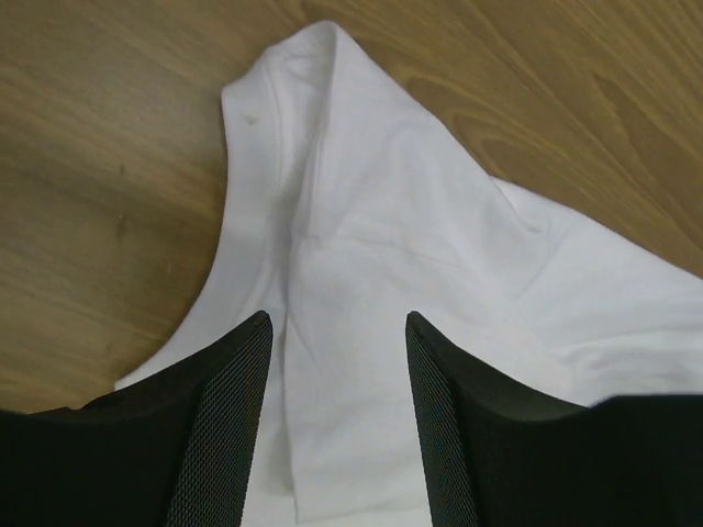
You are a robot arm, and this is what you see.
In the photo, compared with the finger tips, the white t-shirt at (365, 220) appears higher.
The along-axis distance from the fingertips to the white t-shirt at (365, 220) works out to 8.4 centimetres.
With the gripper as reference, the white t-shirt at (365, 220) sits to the right.
